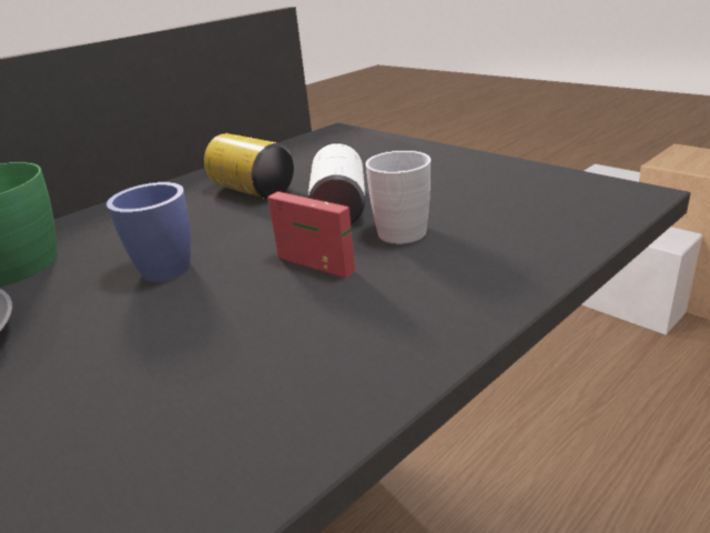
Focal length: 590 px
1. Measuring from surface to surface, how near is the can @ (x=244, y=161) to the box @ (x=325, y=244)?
Roughly 14.5 cm.
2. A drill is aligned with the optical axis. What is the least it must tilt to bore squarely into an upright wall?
Roughly 29 deg.
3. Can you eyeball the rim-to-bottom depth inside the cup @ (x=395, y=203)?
Roughly 8.1 cm.
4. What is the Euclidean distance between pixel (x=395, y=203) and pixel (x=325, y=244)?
Roughly 8.9 cm.
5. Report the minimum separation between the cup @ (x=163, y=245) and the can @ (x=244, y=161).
Roughly 13.8 cm.
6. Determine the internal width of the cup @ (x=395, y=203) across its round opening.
Roughly 6.4 cm.
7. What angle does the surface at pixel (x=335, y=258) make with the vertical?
Roughly 0 deg.
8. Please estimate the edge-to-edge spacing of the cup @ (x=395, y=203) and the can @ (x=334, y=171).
Roughly 1.6 cm.
